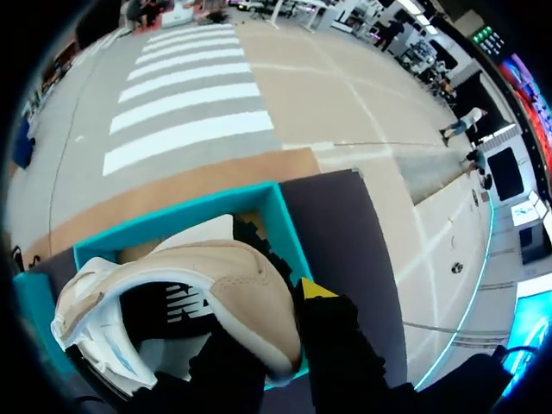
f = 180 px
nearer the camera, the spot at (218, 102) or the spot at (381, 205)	spot at (218, 102)
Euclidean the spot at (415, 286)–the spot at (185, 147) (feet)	8
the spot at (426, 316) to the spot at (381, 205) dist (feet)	5
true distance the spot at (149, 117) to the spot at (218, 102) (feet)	2
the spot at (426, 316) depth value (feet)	5
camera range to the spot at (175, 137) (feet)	4
